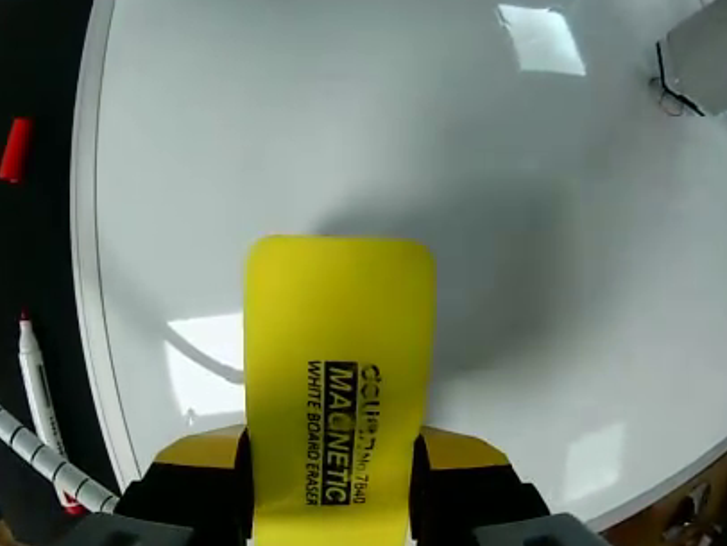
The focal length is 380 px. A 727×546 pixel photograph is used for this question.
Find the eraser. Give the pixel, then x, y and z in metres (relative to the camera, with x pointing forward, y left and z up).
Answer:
[341, 369], at (0.090, 0.005, -0.024)

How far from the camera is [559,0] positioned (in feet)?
0.53

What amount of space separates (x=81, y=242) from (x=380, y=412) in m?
0.16

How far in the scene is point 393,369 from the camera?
0.302 ft

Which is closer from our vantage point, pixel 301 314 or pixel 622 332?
pixel 301 314

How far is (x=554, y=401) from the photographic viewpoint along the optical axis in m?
0.16

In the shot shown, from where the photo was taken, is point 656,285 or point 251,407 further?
point 656,285

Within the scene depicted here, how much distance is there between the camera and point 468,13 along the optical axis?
15.7 centimetres

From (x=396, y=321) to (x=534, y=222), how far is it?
0.10m

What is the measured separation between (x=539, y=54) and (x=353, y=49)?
99mm

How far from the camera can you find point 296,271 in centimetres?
8.9

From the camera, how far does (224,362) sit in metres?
0.15

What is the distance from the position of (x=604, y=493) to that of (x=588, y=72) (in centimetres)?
24.7

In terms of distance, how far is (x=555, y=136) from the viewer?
16.1cm

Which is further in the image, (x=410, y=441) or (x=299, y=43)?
(x=299, y=43)

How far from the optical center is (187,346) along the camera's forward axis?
15.2cm

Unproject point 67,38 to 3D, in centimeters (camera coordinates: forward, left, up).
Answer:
(14.5, 18.1, 14.8)

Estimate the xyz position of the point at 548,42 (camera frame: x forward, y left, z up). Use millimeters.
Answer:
(160, -104, 125)
